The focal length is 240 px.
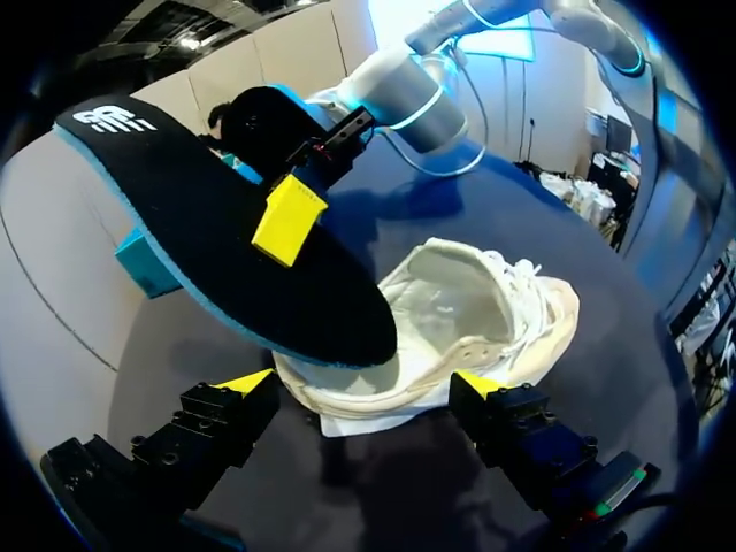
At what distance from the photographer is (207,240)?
0.239 ft

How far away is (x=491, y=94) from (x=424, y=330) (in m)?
2.357

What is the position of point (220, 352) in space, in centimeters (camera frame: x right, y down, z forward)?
(-19.3, 9.4, 27.2)

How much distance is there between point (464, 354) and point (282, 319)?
94mm

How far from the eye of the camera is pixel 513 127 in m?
1.637

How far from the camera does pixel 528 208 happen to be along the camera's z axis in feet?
1.234

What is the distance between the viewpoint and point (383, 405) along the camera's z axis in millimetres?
134

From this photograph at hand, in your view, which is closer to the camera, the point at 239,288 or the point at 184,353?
the point at 239,288

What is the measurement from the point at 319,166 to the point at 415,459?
24.0 centimetres

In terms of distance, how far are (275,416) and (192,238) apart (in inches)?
8.28

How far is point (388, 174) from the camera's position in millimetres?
541

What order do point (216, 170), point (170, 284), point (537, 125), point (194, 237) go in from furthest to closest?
point (537, 125) → point (170, 284) → point (216, 170) → point (194, 237)

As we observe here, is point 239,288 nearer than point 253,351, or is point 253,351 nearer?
point 239,288

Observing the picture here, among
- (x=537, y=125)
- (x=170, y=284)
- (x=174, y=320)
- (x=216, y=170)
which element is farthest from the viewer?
(x=537, y=125)

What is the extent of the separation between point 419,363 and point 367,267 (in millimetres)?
169

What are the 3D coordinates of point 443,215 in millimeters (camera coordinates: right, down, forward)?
(133, -114, 392)

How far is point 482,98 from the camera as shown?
149.8 cm

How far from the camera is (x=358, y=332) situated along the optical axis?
119 mm

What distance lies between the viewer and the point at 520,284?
0.158m

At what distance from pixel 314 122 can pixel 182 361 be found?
349mm

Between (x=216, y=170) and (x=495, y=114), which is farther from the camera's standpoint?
(x=495, y=114)

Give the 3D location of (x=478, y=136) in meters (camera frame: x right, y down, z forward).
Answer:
(1.054, -1.353, 1.787)

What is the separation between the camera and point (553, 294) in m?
0.171
